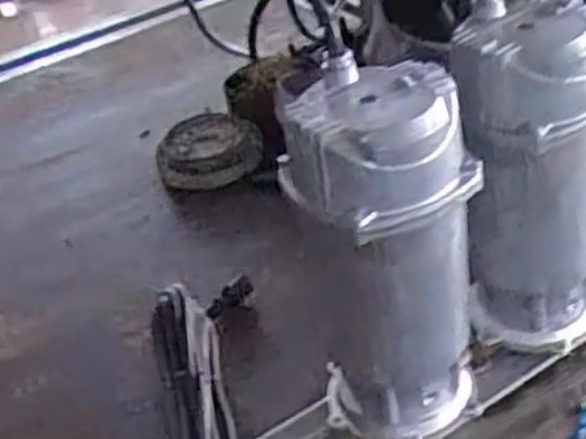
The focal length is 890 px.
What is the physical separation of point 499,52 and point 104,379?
19.51 inches

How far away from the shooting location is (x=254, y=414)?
34.27 inches

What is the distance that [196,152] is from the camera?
3.992ft

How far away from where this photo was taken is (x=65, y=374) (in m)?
0.908

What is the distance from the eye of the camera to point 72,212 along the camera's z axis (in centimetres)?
117.0

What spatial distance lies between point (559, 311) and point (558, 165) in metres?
0.187

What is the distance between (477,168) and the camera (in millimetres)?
643

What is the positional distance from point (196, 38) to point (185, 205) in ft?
1.312

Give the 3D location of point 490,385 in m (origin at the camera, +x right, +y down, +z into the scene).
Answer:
(0.177, 0.148, 0.798)

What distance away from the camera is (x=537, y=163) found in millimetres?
686

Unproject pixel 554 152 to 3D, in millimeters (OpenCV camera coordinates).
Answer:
(200, -51, 677)

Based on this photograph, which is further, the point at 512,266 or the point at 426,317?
the point at 512,266

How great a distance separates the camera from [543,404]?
2.673ft

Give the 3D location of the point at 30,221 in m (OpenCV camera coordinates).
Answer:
(-0.338, 0.002, 1.170)

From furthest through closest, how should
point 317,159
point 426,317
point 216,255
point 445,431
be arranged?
point 216,255 → point 445,431 → point 426,317 → point 317,159

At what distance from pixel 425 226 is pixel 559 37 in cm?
19.9

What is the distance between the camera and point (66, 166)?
1257mm

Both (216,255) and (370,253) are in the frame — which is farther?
(216,255)

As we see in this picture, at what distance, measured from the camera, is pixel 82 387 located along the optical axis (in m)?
0.890

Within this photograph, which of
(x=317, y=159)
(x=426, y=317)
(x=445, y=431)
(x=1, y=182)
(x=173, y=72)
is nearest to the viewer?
(x=317, y=159)

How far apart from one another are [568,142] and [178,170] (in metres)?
0.633

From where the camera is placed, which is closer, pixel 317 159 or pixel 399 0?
pixel 317 159

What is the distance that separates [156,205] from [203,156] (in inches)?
4.65
